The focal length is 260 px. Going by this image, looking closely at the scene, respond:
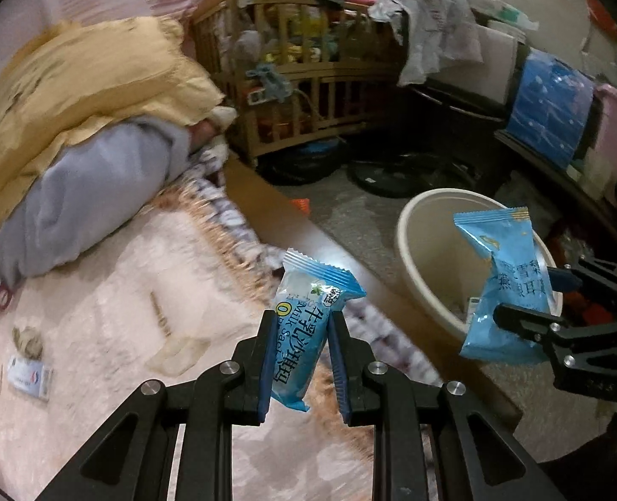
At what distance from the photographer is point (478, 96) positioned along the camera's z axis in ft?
2.501

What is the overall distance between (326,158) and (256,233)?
90.7cm

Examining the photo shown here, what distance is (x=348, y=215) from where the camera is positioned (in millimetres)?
1018

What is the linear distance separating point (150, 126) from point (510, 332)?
439 millimetres

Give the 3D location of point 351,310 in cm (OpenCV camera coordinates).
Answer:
(3.6, 4.9, 21.1)

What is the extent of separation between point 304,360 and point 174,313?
0.173 meters

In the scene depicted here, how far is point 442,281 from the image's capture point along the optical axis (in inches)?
19.15

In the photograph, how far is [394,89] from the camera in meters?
0.959

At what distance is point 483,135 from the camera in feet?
3.059

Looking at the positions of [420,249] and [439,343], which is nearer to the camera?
[439,343]

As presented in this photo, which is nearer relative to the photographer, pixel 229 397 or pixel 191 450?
pixel 191 450

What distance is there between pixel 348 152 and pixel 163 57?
101.2 centimetres

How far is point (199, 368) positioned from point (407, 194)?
1112 millimetres

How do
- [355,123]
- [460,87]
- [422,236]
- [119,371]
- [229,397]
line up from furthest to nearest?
[355,123] > [460,87] > [422,236] > [119,371] > [229,397]

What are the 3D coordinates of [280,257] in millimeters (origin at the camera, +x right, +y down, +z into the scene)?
(-28, 7, 258)

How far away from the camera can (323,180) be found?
118.1 centimetres

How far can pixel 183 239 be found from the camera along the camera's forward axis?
0.275m

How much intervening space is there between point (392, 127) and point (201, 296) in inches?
44.10

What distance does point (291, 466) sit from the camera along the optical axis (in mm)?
133

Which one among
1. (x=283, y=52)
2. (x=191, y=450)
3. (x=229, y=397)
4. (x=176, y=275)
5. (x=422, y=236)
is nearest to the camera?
(x=191, y=450)

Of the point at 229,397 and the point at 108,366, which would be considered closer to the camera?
the point at 229,397

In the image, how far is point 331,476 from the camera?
0.128 m

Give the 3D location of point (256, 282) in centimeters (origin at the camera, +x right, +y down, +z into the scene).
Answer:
(-4.8, 3.0, 24.0)
